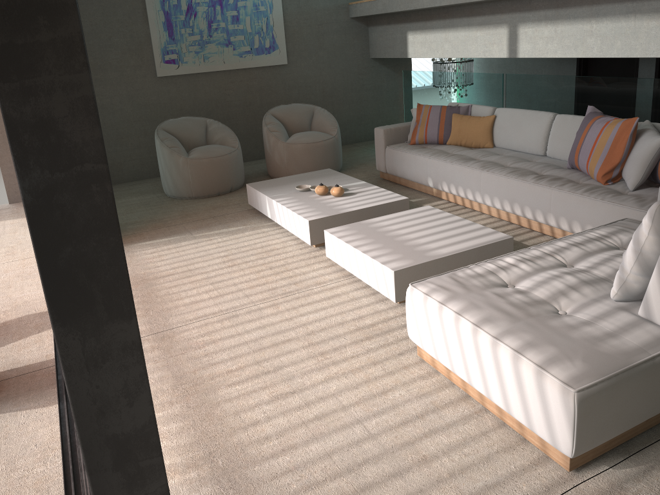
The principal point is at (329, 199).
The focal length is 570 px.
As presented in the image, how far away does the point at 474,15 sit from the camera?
20.2 feet

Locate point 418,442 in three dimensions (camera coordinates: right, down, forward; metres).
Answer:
(0.35, 0.95, 2.24)

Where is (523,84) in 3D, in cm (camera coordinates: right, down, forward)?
(217, -129, 639)

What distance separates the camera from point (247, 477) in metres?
2.13

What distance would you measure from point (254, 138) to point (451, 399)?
5700mm

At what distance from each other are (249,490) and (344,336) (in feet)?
3.66

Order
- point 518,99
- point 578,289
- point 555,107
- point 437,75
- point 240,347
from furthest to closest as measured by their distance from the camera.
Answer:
point 437,75 → point 518,99 → point 555,107 → point 240,347 → point 578,289

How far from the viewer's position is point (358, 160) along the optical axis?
23.9 feet

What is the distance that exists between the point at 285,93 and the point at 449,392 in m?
5.82

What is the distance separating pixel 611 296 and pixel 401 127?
3875mm

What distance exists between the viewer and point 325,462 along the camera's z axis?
2173mm

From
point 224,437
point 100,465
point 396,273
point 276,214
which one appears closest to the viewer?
point 100,465

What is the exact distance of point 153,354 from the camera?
304cm

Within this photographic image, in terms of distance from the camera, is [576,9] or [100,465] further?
[576,9]

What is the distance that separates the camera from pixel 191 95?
23.6 ft

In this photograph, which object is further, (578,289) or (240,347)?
(240,347)

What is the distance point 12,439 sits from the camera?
2.48 metres

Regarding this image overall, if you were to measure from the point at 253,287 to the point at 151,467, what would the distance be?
2.79 meters

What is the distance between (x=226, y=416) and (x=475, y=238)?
1921 millimetres

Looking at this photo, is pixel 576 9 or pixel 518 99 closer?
pixel 576 9

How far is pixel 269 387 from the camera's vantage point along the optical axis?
2.67m

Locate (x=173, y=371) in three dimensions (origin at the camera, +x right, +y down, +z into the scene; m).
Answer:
(-0.79, 0.86, 2.86)

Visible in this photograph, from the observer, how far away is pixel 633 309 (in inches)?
92.4
